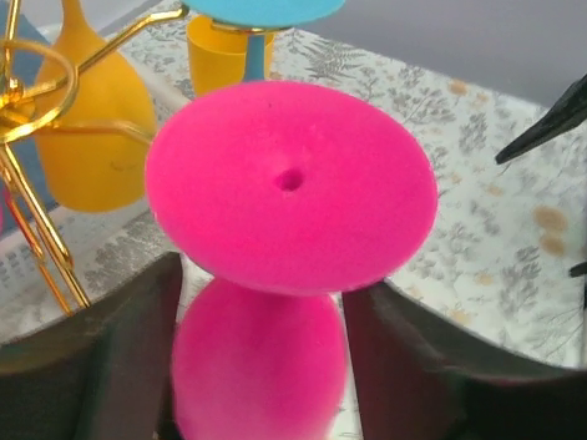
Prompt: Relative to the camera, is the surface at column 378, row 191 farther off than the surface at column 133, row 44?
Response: no

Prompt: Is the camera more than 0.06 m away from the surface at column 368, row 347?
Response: yes

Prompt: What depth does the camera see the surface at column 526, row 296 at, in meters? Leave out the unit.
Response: 0.492

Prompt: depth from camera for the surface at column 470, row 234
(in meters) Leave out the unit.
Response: 0.537

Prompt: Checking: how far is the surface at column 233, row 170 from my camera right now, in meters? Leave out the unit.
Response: 0.123

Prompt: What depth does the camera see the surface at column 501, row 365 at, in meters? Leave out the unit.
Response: 0.070

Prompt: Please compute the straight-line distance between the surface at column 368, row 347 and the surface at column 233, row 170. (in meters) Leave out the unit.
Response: 0.054

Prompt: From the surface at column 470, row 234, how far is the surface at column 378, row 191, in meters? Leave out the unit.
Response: 0.448

